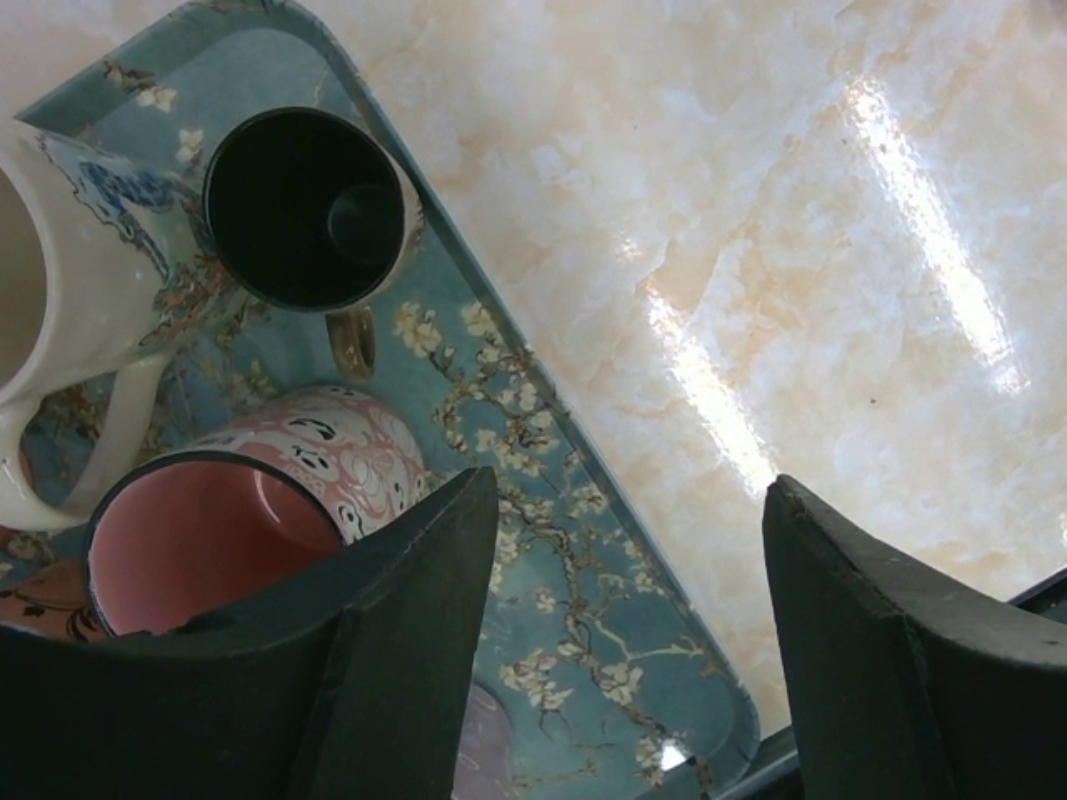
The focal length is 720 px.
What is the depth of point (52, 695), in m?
0.039
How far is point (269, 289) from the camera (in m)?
0.247
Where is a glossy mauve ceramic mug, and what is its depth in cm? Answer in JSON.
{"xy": [250, 504], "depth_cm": 33.2}
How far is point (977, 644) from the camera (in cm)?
6.8
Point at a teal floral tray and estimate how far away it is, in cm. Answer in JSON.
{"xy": [599, 662], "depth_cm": 37.6}
